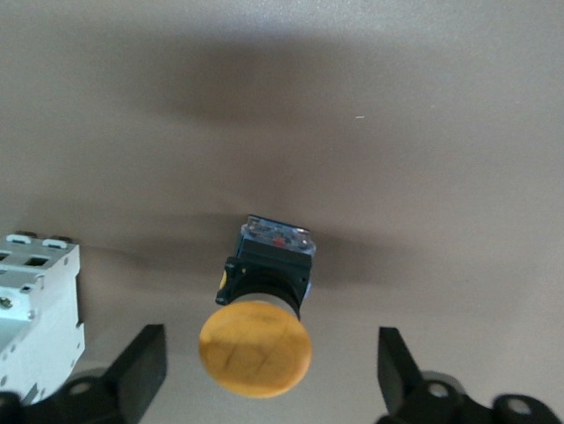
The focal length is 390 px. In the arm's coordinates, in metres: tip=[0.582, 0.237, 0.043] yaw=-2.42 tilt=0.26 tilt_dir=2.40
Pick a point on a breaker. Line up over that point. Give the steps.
Breaker: at (26, 307)
Going straight down, the gripper lands at: (275, 339)
Error right in the image ≈ -0.104 m
Error up in the image ≈ 0.016 m
Image right, in the arm's axes = (cos(yaw), sin(yaw)) = (cos(-2.42), sin(-2.42)) = (-0.751, -0.661)
Image up, in the arm's axes = (-sin(yaw), cos(yaw)) = (0.661, -0.751)
Move = error right * image right + error up * image up = -0.104 * (-0.751, -0.661) + 0.016 * (0.661, -0.751) = (0.089, 0.057) m
Target = tip + move = (0.582, 0.237) + (0.089, 0.057) = (0.671, 0.294) m
Length of the move = sqrt(0.089^2 + 0.057^2) = 0.106 m
Lined up before moving (within 0.02 m)? 0.106 >= 0.02, so no
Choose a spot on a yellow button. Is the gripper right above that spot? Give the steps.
Yellow button: at (257, 350)
Going straight down, the gripper lands at: (275, 339)
Error right in the image ≈ -0.005 m
Error up in the image ≈ 0.023 m, ignoring height (the point only appears below the landing spot because of the viewpoint)
Image right, in the arm's axes = (cos(yaw), sin(yaw)) = (cos(-2.42), sin(-2.42)) = (-0.751, -0.661)
Image up, in the arm's axes = (-sin(yaw), cos(yaw)) = (0.661, -0.751)
Move = error right * image right + error up * image up = -0.005 * (-0.751, -0.661) + 0.023 * (0.661, -0.751) = (0.019, -0.014) m
Target = tip + move = (0.582, 0.237) + (0.019, -0.014) = (0.601, 0.223) m
Length of the move = sqrt(0.019^2 + (-0.014)^2) = 0.024 m
Lined up (within 0.02 m)? 0.024 >= 0.02, so no
